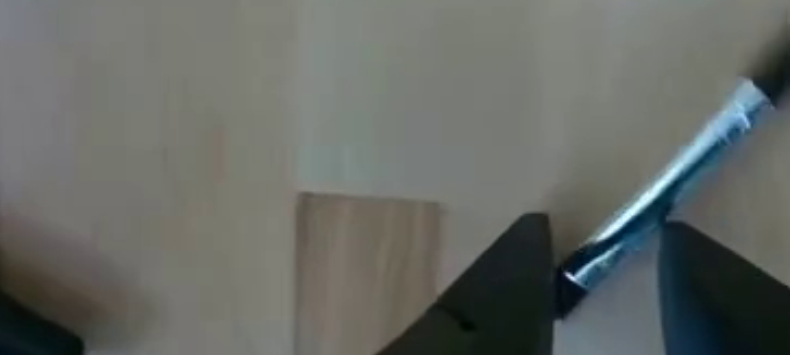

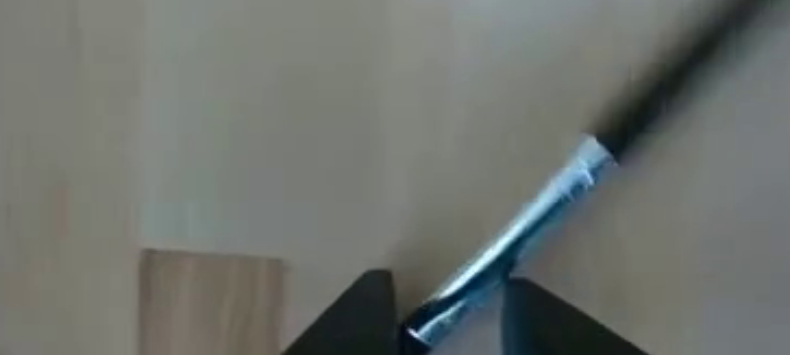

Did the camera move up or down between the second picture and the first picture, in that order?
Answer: down
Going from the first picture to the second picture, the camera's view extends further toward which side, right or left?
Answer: right
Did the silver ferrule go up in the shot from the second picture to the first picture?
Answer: yes
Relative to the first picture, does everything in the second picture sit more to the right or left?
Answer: left
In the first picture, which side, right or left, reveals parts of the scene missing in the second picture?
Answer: left
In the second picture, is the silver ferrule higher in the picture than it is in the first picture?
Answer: no
